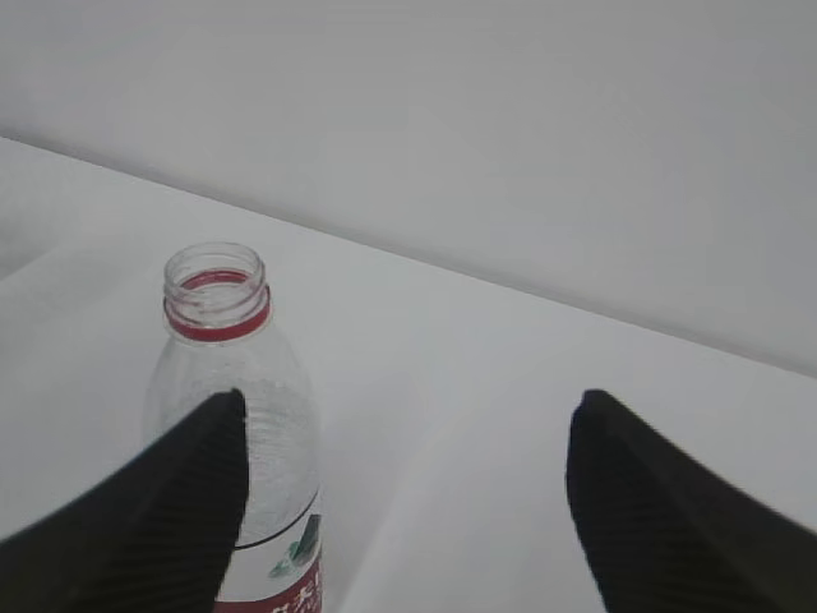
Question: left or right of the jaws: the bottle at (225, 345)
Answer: Left.

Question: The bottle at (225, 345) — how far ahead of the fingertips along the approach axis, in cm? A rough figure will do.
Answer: 7 cm.

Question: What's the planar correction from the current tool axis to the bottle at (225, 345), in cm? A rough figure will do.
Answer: 5 cm left and 2 cm down.

